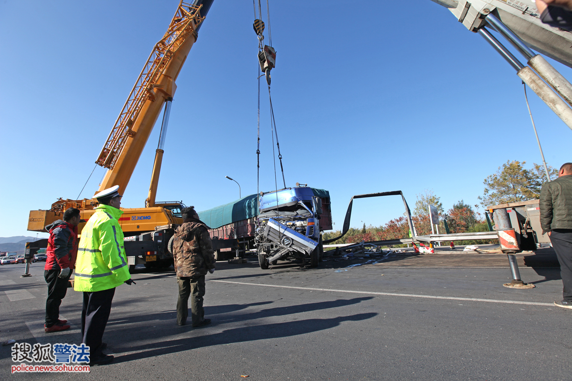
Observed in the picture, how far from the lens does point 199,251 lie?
3.90 meters

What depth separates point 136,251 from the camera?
31.5 ft

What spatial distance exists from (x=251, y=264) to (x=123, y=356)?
35.2 feet

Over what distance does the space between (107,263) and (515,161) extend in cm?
3327

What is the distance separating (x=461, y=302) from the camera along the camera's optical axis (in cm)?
402

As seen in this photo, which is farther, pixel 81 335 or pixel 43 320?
pixel 43 320

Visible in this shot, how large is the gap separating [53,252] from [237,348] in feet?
10.6

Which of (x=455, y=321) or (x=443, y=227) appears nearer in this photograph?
(x=455, y=321)

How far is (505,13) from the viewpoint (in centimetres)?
444

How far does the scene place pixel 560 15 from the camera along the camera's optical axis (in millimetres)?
1899

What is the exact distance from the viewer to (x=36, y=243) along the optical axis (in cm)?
1090

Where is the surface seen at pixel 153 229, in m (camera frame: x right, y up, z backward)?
(-5.36, -1.57, -11.04)

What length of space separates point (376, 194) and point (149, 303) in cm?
1214

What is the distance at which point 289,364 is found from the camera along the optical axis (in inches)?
94.7

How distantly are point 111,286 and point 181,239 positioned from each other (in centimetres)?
124

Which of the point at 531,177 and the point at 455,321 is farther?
the point at 531,177

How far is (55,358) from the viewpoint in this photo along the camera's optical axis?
111 inches

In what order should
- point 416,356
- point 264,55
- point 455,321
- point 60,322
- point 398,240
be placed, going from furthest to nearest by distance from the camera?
1. point 398,240
2. point 264,55
3. point 60,322
4. point 455,321
5. point 416,356

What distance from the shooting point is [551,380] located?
1.90 m

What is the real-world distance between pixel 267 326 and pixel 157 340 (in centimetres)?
129

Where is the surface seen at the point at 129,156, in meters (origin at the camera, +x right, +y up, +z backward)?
(-6.71, 1.45, -11.72)

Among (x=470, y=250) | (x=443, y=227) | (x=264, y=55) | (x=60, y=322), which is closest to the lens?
(x=60, y=322)

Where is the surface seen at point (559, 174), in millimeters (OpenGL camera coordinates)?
(4014, 230, -4020)
